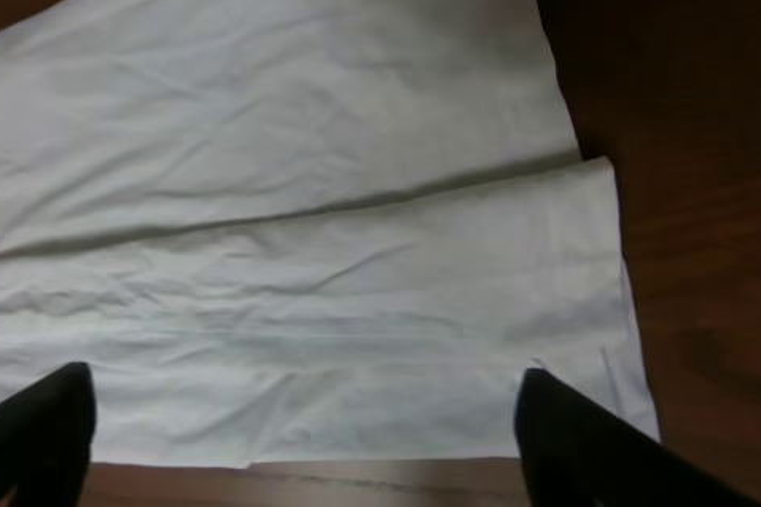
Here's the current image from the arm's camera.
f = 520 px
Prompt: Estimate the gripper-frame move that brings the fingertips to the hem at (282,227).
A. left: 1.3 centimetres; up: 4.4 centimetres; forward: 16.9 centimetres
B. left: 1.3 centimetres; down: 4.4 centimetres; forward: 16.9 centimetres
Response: B

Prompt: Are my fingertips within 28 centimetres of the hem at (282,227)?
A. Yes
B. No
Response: A

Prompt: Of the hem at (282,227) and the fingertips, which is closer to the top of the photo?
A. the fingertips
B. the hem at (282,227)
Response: B

